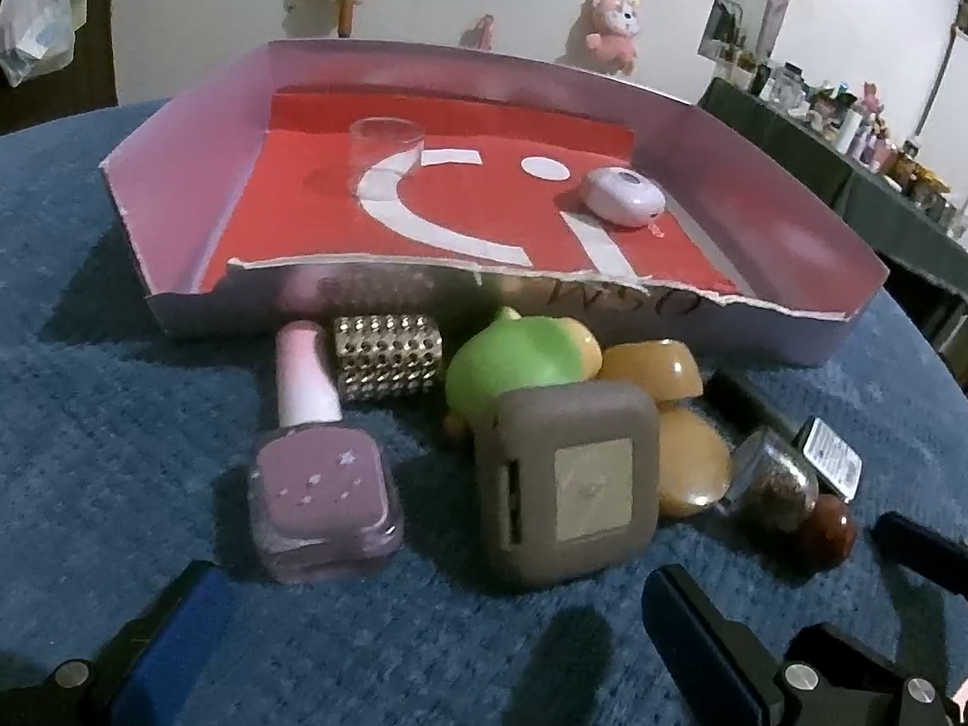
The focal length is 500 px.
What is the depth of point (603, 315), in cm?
16.3
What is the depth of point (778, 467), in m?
0.131
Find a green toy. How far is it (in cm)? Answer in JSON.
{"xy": [516, 351], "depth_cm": 13.5}
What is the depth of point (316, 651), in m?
0.106
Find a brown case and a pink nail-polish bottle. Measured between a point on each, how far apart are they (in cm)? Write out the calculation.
Brown case: at (557, 454), depth ≈ 11.3 cm
Pink nail-polish bottle: at (322, 494), depth ≈ 11.3 cm
Difference across the image ≈ 5.5 cm
Depth difference = 11.3 - 11.3 = 0.0 cm
Straight-line distance = √(difference across the image² + depth difference²) = √(5.5² + 0.0²) = 5.5 cm
